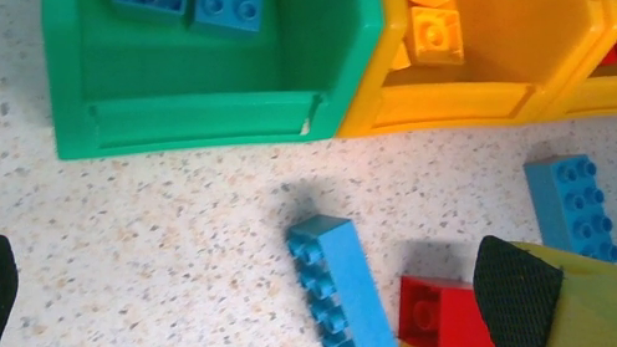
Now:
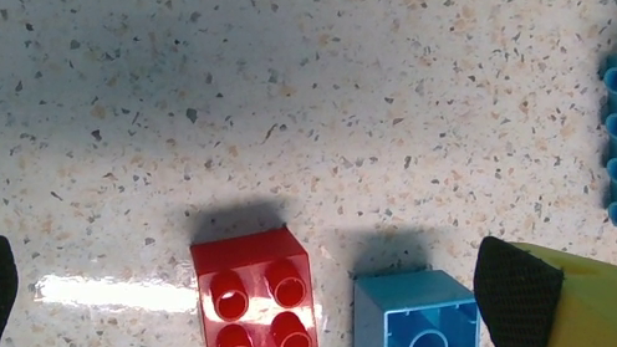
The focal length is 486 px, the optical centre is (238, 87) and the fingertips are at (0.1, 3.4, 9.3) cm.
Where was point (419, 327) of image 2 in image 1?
out of view
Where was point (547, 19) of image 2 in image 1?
[235, 216]
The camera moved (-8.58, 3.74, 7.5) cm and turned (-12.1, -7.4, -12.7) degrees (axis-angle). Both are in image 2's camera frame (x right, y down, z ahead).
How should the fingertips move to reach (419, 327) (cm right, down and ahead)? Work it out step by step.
Same point in image 1: out of view, so can't triangulate
Estimated depth ~ 14.4 cm
Right of the camera = (x - centre x) * depth / focal length = (419 - 238) * 14.4 / 486 = 5.4 cm
Down from the camera = (y - centre y) * depth / focal length = (327 - 87) * 14.4 / 486 = 7.1 cm
From the fingertips = (right, down, depth) - fingertips = (5.4, 7.1, 14.4) - (0.1, 3.4, 9.3) = (5.3, 3.7, 5.1) cm
Would the fingertips close on that exact spot? no
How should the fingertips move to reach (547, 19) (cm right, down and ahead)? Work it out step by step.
Same point in image 1: (235, 216)
Lens distortion: small
Without the rotation = (235, 216) rotated by (12.1, 7.4, 12.7) degrees = (280, 115)
Shift in x = 280 - 547 = -267 px
Pixels from centre = 280 - 238 = 42 px
Depth = (focal length * move right - pixels from centre * move ahead) / shift = (486 * (-8.58) - 42 * 7.5) / (-267) = (-4169.88 - 315) / (-267) = -4484.88 / (-267) = 16.8 cm
Right of the camera = (x - centre x) * depth / focal length = (547 - 238) * 16.8 / 486 = 10.7 cm
Down from the camera = (y - centre y) * depth / focal length = (19 - 87) * 16.8 / 486 = -2.4 cm
From the fingertips = (right, down, depth) - fingertips = (10.7, -2.4, 16.8) - (0.1, 3.4, 9.3) = (10.6, -5.8, 7.5) cm
Would the fingertips close on that exact spot? no
